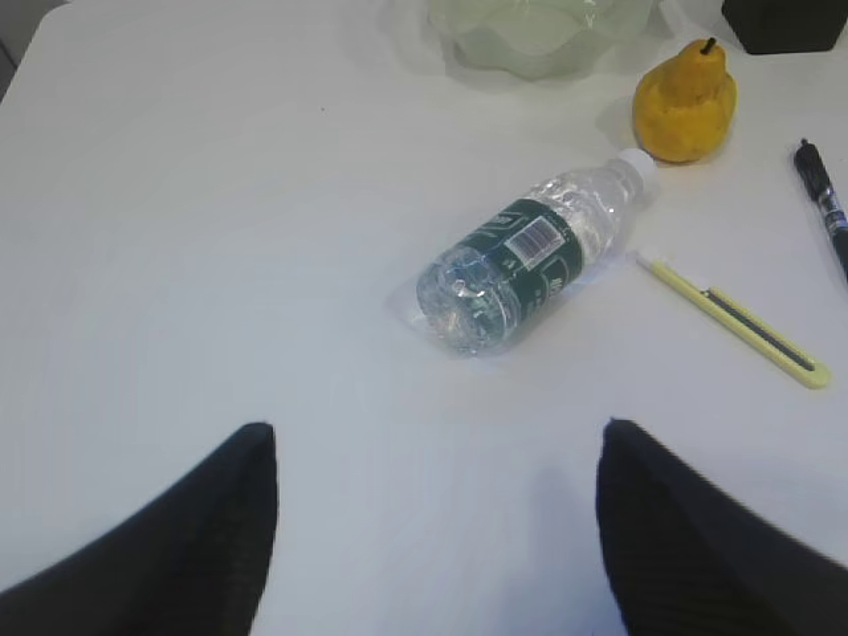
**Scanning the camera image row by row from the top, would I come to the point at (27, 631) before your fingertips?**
No.

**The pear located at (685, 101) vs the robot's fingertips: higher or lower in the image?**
Higher.

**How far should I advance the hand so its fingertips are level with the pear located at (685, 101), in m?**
0.35 m.

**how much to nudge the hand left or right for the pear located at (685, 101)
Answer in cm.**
Right by 17 cm.

